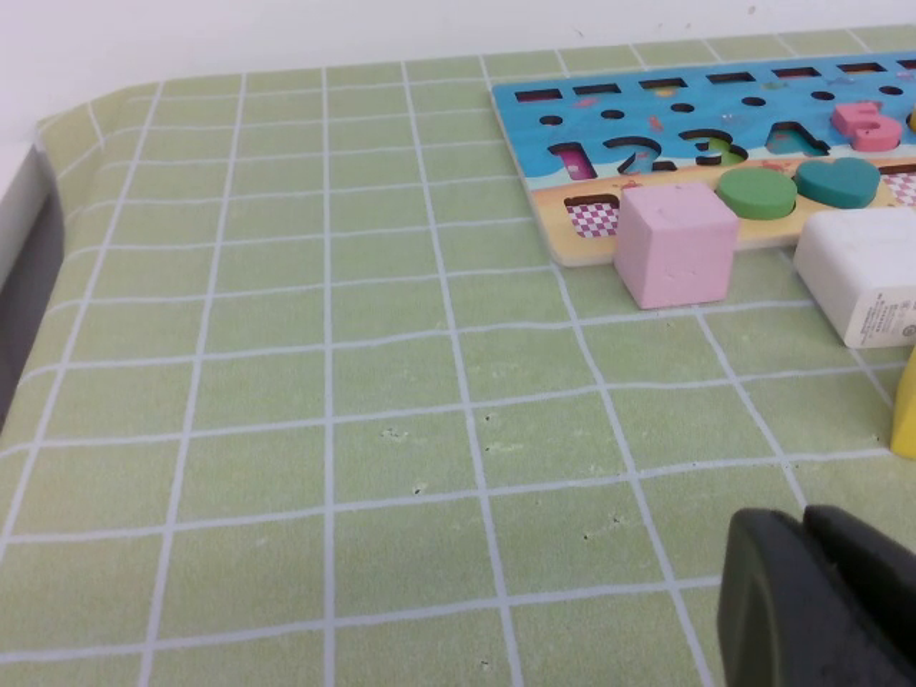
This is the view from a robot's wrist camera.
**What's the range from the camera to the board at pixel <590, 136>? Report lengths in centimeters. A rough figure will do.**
The depth is 46 centimeters.

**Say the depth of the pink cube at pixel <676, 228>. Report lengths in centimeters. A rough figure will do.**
About 33 centimeters.

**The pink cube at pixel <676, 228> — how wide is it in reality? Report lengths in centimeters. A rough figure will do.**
Looks like 5 centimeters.

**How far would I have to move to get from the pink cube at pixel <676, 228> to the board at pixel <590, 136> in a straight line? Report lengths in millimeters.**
Straight line: 147 millimeters.

